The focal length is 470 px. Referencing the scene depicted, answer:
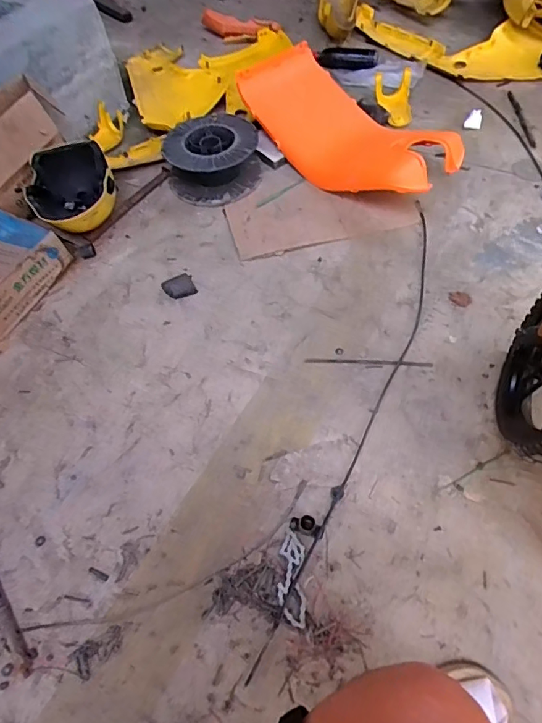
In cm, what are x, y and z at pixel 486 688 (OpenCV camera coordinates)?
(32.1, 48.7, 70.5)

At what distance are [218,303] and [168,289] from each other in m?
0.136

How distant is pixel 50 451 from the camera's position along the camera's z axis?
3.123 feet

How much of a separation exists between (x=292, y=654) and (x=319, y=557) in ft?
0.510

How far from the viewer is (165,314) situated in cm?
116.1

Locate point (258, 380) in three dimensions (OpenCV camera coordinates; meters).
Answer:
(-0.028, 0.043, 1.043)

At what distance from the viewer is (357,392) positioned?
1015mm

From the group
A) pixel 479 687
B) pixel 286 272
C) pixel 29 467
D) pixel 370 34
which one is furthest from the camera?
pixel 370 34

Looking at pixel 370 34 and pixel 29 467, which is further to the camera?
pixel 370 34

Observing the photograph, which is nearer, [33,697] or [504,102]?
[33,697]

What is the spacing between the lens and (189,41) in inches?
77.25

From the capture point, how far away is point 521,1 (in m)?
1.748

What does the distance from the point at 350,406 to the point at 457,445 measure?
225 mm

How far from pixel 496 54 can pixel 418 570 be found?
6.162 feet

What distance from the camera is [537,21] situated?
176.1cm

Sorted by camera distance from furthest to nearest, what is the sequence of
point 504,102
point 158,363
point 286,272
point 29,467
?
point 504,102
point 286,272
point 158,363
point 29,467

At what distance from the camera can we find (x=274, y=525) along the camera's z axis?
87.2 cm

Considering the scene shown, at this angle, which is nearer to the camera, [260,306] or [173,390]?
[173,390]

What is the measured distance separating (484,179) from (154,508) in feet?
4.180

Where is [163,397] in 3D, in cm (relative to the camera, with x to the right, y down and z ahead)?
(-23.4, 7.9, 103.3)

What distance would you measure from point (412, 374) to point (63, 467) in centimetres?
75.0

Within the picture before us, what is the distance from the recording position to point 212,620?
79.0 centimetres

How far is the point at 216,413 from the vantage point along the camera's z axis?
1.003 m
